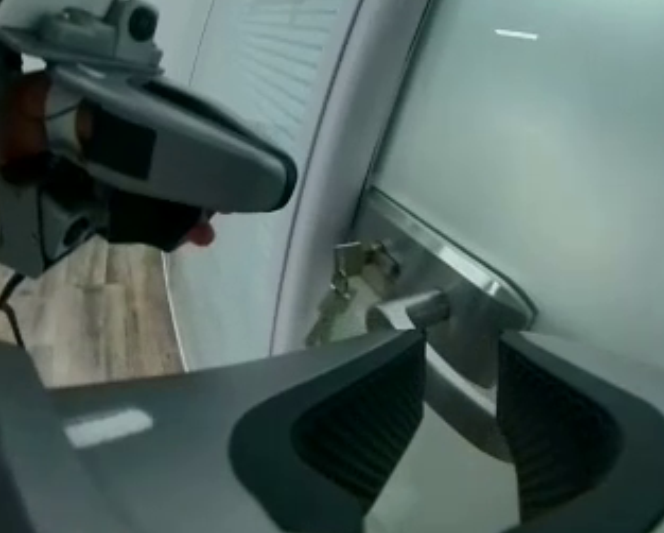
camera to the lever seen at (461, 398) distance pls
It's 6.0 inches away.
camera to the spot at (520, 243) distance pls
It's 6.5 inches away.
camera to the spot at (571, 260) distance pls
It's 5.5 inches away.
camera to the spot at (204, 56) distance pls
It's 33.8 inches away.
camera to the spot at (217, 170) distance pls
It's 4.6 inches away.
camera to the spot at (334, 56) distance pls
It's 8.8 inches away.
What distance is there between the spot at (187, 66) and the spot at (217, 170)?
That's roughly 51.8 inches.
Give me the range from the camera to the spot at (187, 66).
I'd estimate 43.6 inches.
